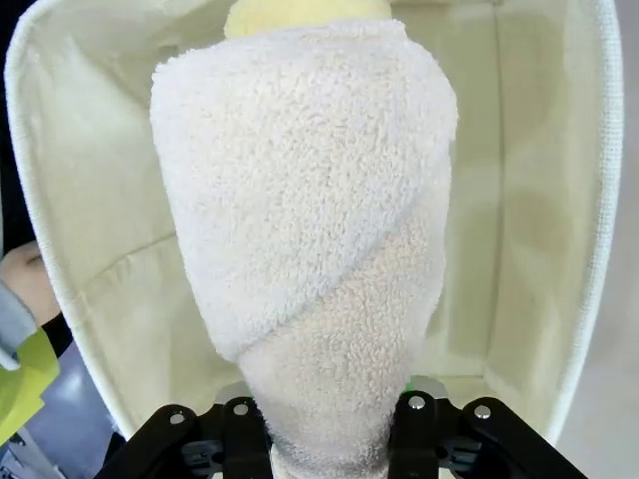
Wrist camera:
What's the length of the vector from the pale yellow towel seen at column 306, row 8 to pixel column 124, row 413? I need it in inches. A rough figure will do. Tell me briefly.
9 inches

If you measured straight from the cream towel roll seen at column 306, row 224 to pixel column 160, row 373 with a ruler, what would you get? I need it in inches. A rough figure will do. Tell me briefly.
Around 8 inches.

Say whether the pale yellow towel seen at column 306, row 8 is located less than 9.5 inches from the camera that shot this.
yep

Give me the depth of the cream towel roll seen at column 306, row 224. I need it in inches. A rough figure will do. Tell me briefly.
Approximately 3 inches.

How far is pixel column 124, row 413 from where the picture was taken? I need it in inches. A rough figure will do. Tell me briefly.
Estimated at 8 inches.

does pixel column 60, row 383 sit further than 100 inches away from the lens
nope

